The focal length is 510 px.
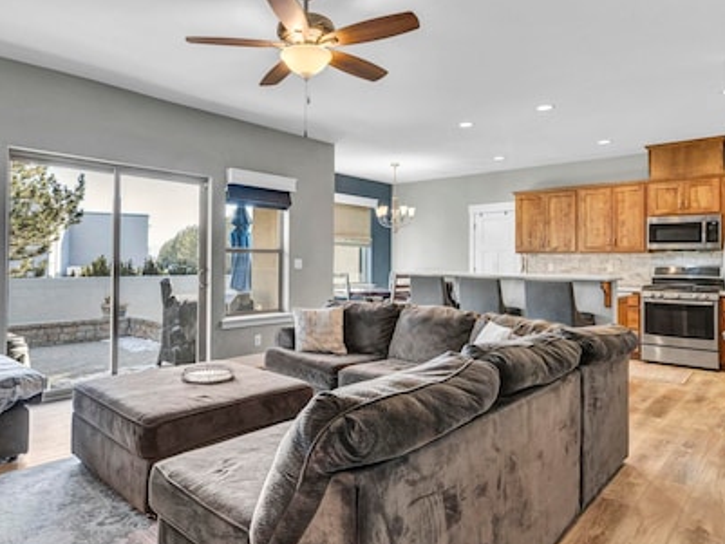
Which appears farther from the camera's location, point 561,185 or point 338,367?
point 561,185

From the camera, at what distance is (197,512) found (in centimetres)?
153

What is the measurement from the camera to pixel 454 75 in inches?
160

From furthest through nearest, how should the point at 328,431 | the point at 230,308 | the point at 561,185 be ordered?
the point at 561,185 > the point at 230,308 > the point at 328,431

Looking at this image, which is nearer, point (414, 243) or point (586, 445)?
point (586, 445)

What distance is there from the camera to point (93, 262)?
4284 mm

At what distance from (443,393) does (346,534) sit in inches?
18.1

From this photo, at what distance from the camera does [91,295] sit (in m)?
4.30

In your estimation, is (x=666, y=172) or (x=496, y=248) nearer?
(x=666, y=172)

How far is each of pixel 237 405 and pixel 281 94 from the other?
292 centimetres

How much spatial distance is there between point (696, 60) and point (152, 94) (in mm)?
4340

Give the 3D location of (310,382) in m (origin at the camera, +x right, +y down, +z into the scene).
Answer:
(-0.40, 0.81, 3.77)

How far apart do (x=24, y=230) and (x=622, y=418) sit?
4.36m

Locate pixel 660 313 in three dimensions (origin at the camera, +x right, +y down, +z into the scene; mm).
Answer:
(3338, 461, 6023)

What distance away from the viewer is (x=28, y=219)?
3900 millimetres

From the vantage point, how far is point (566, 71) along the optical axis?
4.03m

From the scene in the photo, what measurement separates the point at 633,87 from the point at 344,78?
2.43 m

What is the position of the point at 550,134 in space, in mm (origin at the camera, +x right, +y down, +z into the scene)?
(2133, -1580, 6001)

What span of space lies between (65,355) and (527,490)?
3.85 metres

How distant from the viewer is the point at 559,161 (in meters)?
7.56

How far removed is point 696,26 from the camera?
129 inches

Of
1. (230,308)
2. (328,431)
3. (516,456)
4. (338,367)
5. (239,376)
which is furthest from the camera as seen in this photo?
(230,308)

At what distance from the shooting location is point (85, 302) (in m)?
4.27
